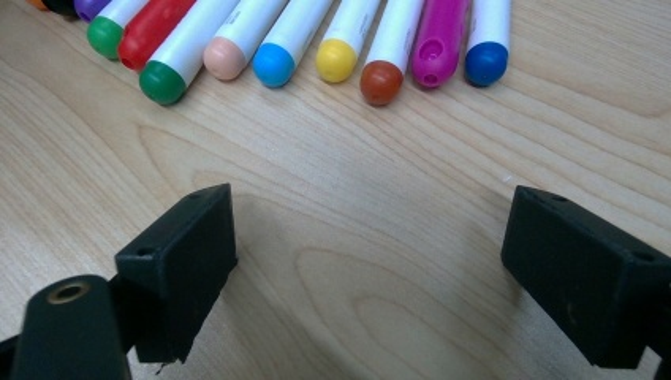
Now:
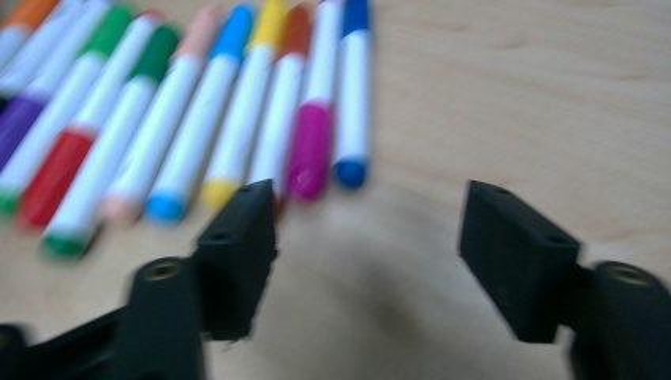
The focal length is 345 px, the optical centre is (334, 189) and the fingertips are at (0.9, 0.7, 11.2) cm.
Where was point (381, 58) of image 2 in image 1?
out of view
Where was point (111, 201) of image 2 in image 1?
[217, 48]
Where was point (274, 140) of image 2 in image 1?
[406, 7]
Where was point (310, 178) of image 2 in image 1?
[442, 57]
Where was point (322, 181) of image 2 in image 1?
[453, 64]
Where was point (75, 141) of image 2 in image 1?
out of view
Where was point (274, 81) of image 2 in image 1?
out of view
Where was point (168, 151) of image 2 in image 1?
[288, 2]
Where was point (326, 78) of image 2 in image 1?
out of view
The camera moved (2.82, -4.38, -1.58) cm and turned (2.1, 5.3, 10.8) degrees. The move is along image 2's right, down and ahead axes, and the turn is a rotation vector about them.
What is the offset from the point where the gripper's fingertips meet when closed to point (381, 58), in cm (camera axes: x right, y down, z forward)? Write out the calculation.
In image 1: out of view, so can't triangulate
Depth by eye: about 19.6 cm
Right of the camera = (x - centre x) * depth / focal length = (381 - 334) * 19.6 / 345 = 2.7 cm
Down from the camera = (y - centre y) * depth / focal length = (58 - 189) * 19.6 / 345 = -7.4 cm
Offset = (right, down, depth) - fingertips = (2.7, -7.4, 19.6) - (0.9, 0.7, 11.2) = (1.8, -8.1, 8.4) cm
Between the fingers? no
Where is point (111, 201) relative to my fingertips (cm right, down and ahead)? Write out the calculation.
In image 1: (217, 48)
Lens distortion: small
Corrected for the turn = (217, 48) rotated by (-2.1, -5.3, -10.8) degrees = (158, 85)
Shift in y = 85 - 201 = -116 px
Pixels from centre = 85 - 189 = -104 px
Depth = (focal length * move down - pixels from centre * move ahead) / shift = (345 * (-4.38) - (-104) * (-1.58)) / (-116) = (-1511.1 - 164.32) / (-116) = -1675.42 / (-116) = 14.4 cm
Right of the camera = (x - centre x) * depth / focal length = (111 - 334) * 14.4 / 345 = -9.3 cm
Down from the camera = (y - centre y) * depth / focal length = (201 - 189) * 14.4 / 345 = 0.5 cm
Offset = (right, down, depth) - fingertips = (-9.3, 0.5, 14.4) - (0.9, 0.7, 11.2) = (-10.2, -0.2, 3.2) cm
Between the fingers? no
